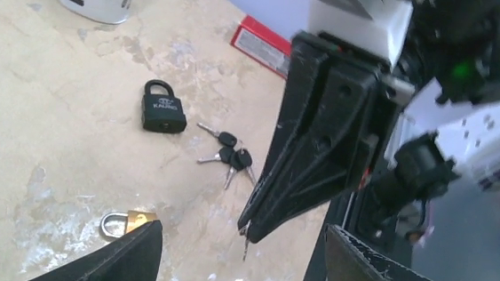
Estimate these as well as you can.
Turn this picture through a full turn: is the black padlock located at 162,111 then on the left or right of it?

left

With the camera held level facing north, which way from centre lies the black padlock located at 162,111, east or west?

west

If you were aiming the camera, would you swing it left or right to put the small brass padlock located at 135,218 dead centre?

left

